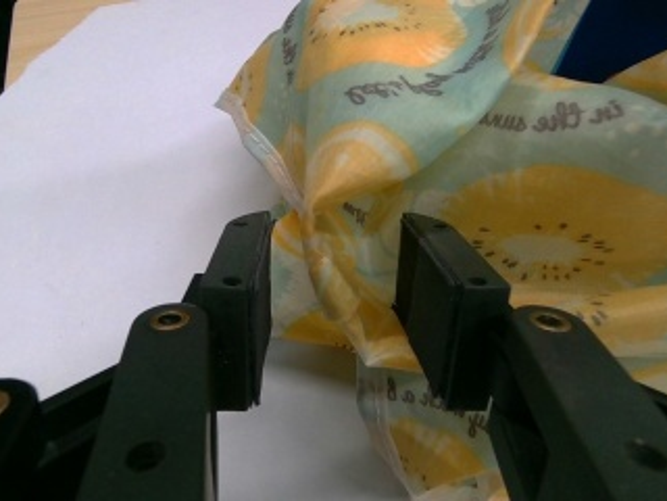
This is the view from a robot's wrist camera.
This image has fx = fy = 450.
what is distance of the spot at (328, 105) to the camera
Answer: Around 103 mm
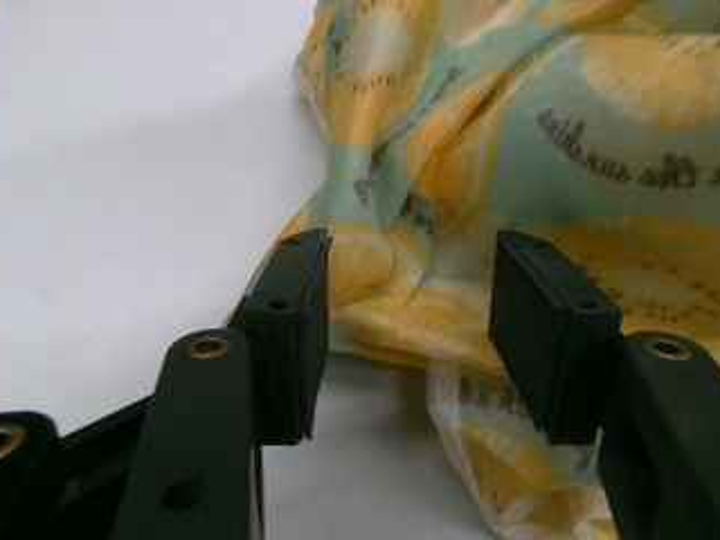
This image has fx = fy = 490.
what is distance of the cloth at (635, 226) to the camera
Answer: Around 98 mm
